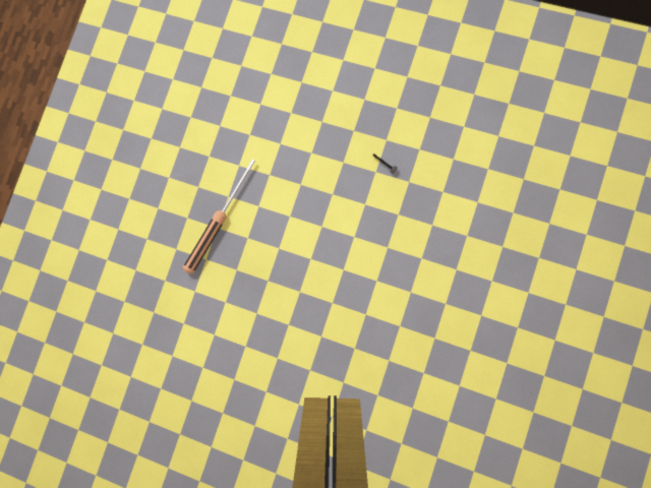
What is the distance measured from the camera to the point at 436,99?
0.404 m

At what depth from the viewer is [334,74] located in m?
0.418

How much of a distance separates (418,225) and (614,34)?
9.45 inches

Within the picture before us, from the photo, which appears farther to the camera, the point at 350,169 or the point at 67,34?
the point at 67,34

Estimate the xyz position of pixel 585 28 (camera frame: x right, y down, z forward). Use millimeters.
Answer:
(230, -191, 395)

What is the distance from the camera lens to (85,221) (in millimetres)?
432

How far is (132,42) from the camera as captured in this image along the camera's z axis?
1.462ft

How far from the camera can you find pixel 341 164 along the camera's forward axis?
40.9 centimetres

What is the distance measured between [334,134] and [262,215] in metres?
0.099

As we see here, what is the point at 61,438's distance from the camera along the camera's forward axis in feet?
1.357

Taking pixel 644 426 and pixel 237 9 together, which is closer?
pixel 644 426

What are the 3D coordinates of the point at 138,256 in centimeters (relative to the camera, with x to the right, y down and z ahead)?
(-17.7, 1.2, 42.2)

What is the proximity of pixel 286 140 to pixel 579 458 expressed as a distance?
36.7 centimetres

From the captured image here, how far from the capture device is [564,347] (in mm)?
371

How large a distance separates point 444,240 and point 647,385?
0.198m

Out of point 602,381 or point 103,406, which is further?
point 103,406

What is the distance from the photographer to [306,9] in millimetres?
428
